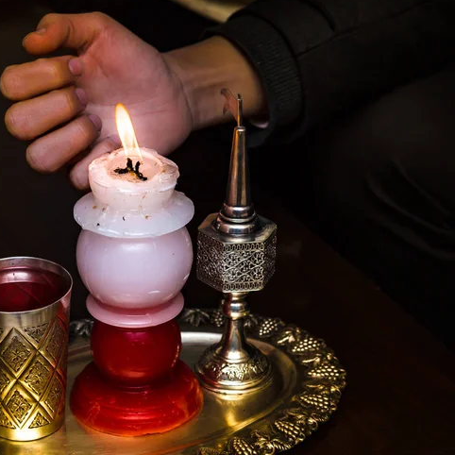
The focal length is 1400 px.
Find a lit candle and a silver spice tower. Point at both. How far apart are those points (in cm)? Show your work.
Lit candle: pixel (133, 293), depth ≈ 79.2 cm
Silver spice tower: pixel (236, 271), depth ≈ 82.7 cm
Offset across the image ≈ 6.1 cm
Depth offset = 82.7 − 79.2 = 3.5 cm
Distance = √(offset across the image² + depth offset²) = √(6.1² + 3.5²) = 7.0 cm
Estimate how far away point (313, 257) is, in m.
0.988
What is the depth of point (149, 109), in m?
1.082
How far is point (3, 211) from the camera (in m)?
1.098
